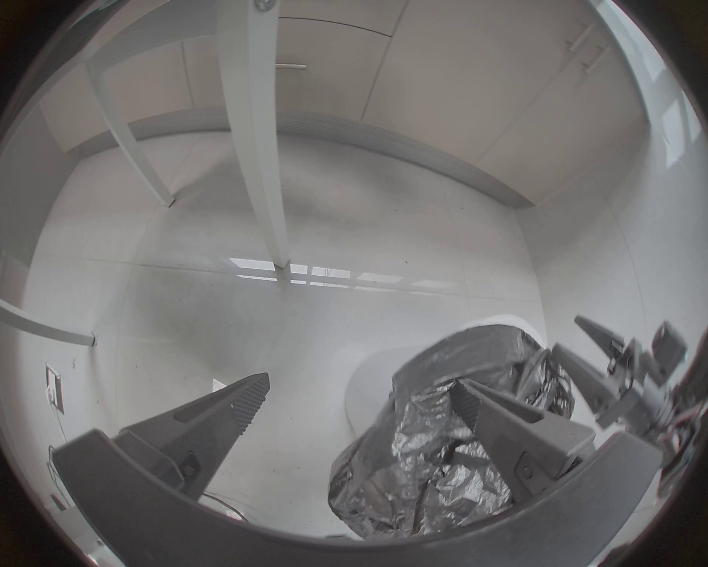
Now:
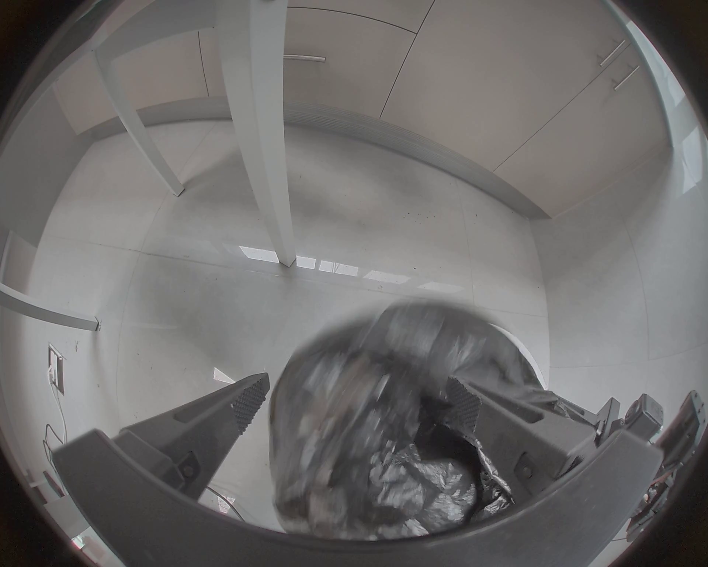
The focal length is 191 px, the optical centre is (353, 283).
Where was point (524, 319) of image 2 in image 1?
[518, 305]
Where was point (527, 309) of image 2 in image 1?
[520, 295]
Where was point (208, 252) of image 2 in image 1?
[202, 259]
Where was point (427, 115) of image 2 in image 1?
[407, 115]
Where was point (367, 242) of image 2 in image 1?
[358, 240]
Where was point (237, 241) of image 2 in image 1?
[230, 249]
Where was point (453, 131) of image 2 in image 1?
[434, 128]
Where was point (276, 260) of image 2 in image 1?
[268, 266]
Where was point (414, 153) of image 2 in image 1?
[397, 153]
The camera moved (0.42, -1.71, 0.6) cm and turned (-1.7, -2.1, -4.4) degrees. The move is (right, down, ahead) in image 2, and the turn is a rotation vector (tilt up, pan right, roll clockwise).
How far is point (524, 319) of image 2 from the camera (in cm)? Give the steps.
Match in image 1: (518, 305)
Lens distortion: too large to triangulate
Depth: about 49.6 cm
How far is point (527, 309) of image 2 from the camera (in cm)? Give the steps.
Match in image 1: (520, 295)
Lens distortion: too large to triangulate
Depth: about 51.0 cm
